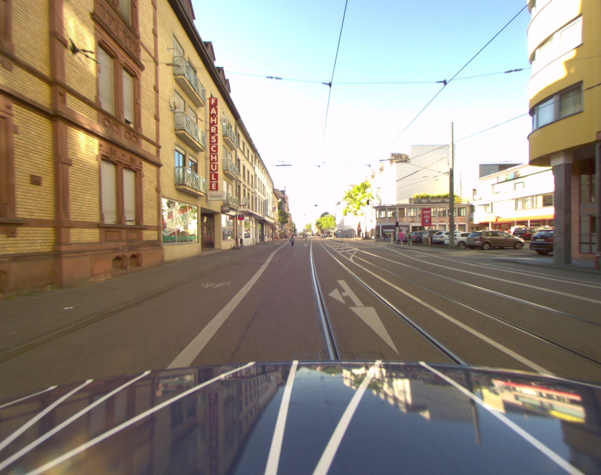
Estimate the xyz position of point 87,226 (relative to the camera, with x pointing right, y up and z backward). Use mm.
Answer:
(-6370, 318, -7228)

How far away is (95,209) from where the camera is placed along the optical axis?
7.53 metres

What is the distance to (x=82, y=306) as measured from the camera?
5.47m

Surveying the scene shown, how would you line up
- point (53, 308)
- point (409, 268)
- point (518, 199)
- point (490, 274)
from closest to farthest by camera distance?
point (53, 308) < point (490, 274) < point (409, 268) < point (518, 199)

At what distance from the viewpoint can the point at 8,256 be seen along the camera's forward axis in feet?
17.6

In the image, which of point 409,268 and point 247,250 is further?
point 247,250

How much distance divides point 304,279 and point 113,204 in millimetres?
7252

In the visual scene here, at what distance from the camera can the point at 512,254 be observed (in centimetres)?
1677

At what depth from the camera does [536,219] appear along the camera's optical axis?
1355 inches

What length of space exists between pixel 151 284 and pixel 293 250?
1651cm

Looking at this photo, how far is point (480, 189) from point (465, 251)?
32.6m

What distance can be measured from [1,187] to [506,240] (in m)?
27.5

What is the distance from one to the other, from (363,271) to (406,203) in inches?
1744

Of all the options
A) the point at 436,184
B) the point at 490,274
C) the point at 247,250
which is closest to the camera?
the point at 490,274

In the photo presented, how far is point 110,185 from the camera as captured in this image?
836cm

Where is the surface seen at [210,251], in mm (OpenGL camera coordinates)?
(-6923, -1089, -18755)

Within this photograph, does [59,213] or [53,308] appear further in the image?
[59,213]

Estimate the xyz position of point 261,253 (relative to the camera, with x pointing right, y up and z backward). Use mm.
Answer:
(-3600, -1432, -22205)

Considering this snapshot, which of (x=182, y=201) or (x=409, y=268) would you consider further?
(x=182, y=201)

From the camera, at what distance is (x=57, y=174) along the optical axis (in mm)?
6319

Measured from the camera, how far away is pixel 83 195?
7107mm

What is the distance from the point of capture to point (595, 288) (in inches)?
299

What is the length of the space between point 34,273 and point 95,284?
159 cm
